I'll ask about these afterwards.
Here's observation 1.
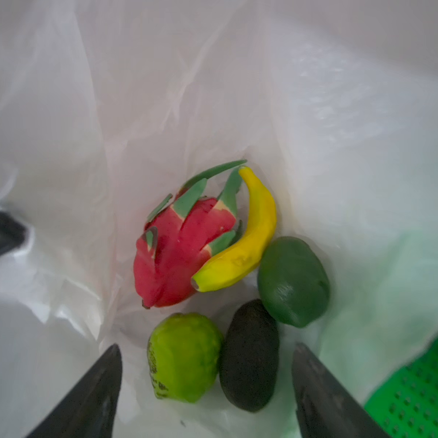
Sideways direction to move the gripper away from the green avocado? left
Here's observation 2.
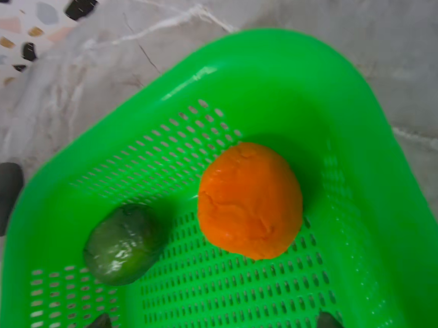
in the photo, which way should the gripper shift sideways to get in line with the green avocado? left
